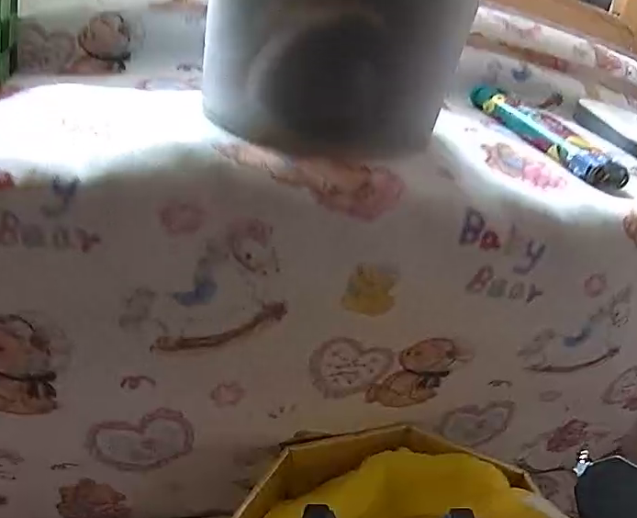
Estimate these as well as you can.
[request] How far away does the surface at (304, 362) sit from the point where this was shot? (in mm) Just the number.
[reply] 173
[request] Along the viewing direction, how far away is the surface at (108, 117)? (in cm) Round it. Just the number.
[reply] 15
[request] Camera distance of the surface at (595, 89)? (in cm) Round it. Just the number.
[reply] 26
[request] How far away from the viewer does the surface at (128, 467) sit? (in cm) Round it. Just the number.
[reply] 18
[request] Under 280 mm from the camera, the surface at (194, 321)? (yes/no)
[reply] Yes.
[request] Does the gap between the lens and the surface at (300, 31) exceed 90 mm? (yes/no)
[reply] Yes.
